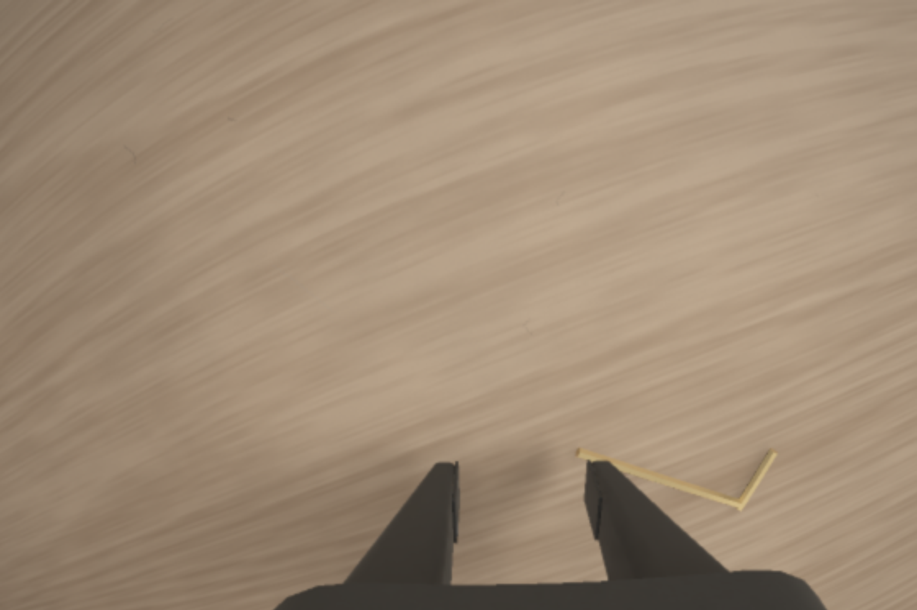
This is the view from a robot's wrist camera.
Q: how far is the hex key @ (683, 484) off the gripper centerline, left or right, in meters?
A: right: 0.052 meters
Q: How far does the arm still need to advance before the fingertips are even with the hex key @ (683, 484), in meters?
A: roughly 0.018 meters
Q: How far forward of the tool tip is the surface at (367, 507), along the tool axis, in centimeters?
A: roughly 1.9 centimeters
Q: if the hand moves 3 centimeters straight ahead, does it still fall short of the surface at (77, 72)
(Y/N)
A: N
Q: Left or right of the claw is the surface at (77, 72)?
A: left
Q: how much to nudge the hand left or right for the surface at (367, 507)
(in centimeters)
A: left: 4.7 centimeters
